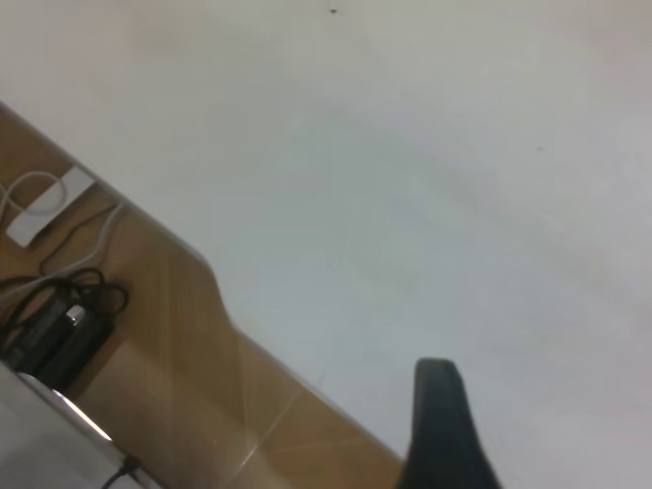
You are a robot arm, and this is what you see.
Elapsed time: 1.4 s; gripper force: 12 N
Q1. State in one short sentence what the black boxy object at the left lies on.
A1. It lies on the brown floor.

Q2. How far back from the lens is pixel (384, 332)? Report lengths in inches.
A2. It's 17.0 inches away.

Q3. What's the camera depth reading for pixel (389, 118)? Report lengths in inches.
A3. Approximately 19.8 inches.

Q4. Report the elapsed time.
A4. 1.4 s

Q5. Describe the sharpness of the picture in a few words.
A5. Slightly blurry and soft.

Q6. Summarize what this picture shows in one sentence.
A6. A mostly bare white tabletop seen from above, with a dark gripper finger at the bottom edge and cables, a white strip-like object and a black boxy object on the brown floor to the left.

